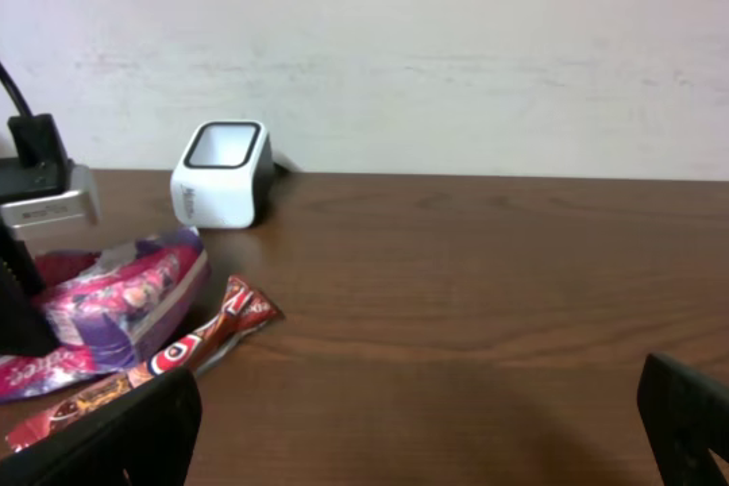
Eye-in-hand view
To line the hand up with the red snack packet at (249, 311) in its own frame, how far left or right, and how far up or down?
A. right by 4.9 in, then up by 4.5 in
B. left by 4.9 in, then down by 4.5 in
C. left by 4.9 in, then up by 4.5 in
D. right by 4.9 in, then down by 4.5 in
B.
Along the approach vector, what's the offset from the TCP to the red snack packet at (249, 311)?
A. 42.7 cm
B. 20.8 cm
B.
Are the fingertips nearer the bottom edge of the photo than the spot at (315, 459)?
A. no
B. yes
A.
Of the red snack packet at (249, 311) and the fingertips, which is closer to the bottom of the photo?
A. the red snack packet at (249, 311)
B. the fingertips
B.
